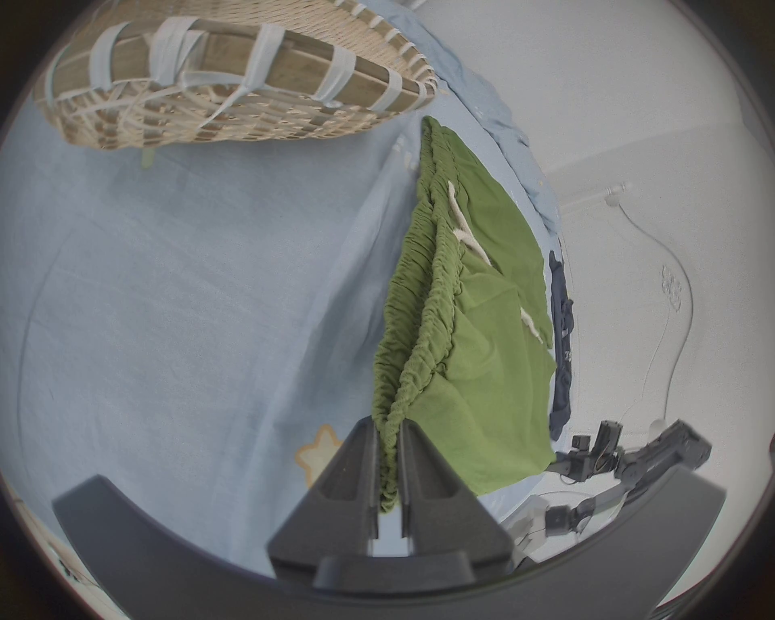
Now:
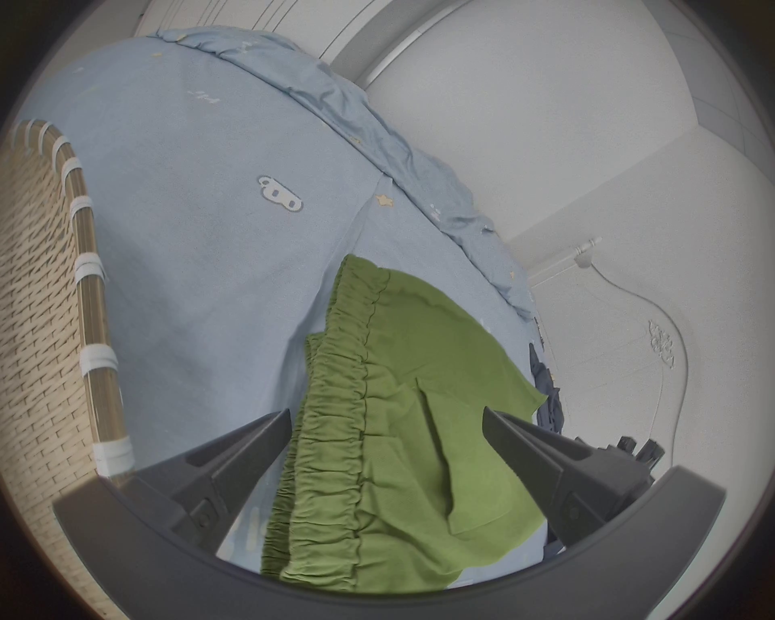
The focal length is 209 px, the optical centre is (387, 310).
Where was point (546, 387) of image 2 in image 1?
[561, 288]
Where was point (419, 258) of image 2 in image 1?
[468, 131]
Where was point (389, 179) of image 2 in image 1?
[444, 82]
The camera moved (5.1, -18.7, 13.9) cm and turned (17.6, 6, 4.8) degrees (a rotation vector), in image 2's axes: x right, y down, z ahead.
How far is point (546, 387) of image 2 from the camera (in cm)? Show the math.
In image 1: (561, 288)
Lens distortion: too large to triangulate
Estimated depth ≈ 55.5 cm
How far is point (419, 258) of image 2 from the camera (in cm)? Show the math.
In image 1: (468, 131)
Lens distortion: too large to triangulate
Estimated depth ≈ 31.6 cm
